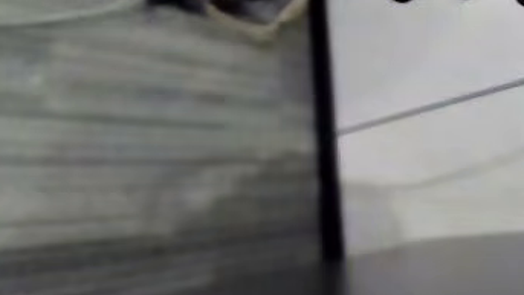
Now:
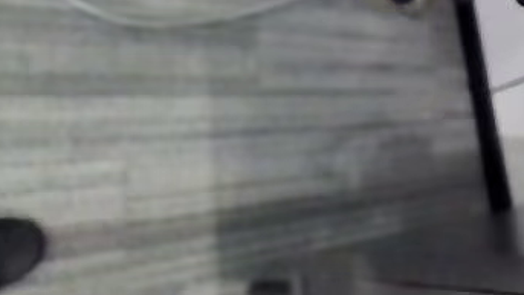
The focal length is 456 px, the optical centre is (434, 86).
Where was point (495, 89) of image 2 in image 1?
[342, 131]
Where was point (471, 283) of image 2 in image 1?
out of view
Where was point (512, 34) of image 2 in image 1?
[366, 76]
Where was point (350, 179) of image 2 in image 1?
[154, 222]
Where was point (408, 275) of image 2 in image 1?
out of view
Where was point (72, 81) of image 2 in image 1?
out of view
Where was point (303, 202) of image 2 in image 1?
[84, 248]
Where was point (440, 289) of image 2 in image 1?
out of view
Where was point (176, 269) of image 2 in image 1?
out of view
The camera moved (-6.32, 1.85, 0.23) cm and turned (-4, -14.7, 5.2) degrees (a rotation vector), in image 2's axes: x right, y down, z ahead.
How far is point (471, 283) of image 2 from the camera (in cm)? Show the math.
Match in image 1: out of view, so can't triangulate
Estimated depth ~ 20.9 cm
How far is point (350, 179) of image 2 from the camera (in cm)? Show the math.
Match in image 1: (154, 222)
Lens distortion: small
With the camera's turn undone = (154, 222) rotated by (4, 14.7, -5.2) degrees = (309, 192)
Parallax in x = 309 - 350 = -41 px
Pixels from centre = 309 - 434 = -125 px
Depth = (focal length * move right - pixels from centre * move ahead) / parallax = (456 * (-6.32) - (-125) * 0.23) / (-41) = (-2881.92 - (-28.75)) / (-41) = -2853.17 / (-41) = 69.6 cm
